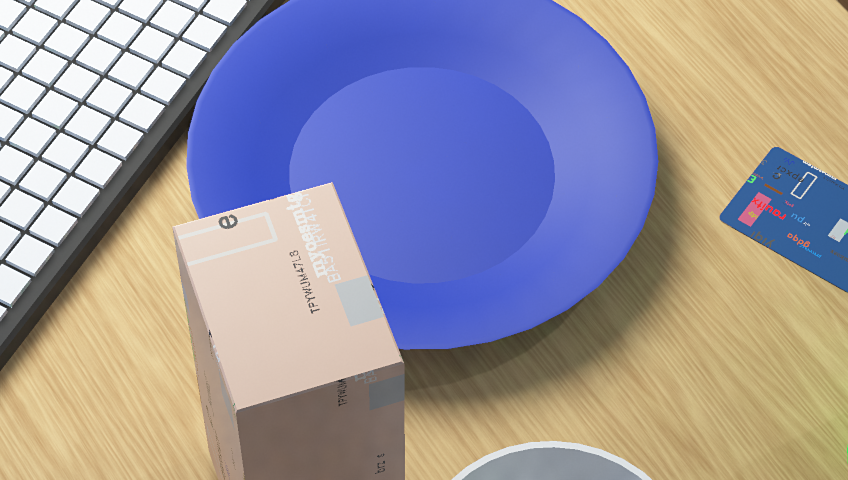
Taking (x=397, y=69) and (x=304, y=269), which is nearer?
(x=304, y=269)

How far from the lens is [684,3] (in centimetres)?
112.3

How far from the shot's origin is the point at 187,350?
1.007 meters

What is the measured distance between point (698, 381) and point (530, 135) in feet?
0.508

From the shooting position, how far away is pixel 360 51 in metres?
1.094

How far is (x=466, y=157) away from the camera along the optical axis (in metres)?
1.063

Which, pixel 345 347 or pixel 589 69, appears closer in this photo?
pixel 345 347

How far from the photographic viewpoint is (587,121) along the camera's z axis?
41.98 inches

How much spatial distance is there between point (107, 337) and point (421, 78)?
0.681ft

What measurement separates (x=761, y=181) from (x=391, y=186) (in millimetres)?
179

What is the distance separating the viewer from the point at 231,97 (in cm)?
106.4

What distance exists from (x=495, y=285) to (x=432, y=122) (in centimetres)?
10.2

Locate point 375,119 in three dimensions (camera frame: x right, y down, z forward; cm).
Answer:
(-2.4, -5.9, 107.6)

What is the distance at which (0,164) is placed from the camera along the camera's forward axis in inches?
41.10

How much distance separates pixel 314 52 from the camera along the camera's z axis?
1088 millimetres

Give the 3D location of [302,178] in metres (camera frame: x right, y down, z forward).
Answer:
(-0.059, -0.030, 1.056)

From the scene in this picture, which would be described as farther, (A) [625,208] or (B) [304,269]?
(A) [625,208]

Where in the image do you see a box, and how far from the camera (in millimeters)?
(291, 344), 799 millimeters
